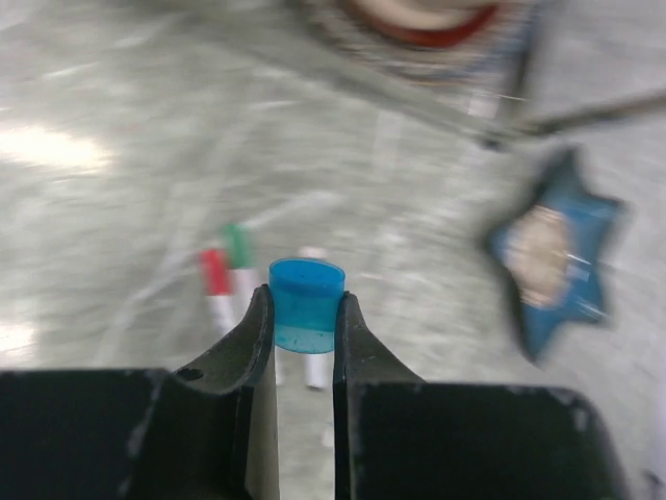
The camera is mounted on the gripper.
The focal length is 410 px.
In the real world, how wide is the small blue pen cap near [306, 285]? (in cm) 2.0 centimetres
Actual length of the small blue pen cap near [306, 285], please. (in cm) 3.2 centimetres
I need to know which of the small blue pen cap near [306, 285] and the red-ended pen near [215, 275] is farther from the camera. The red-ended pen
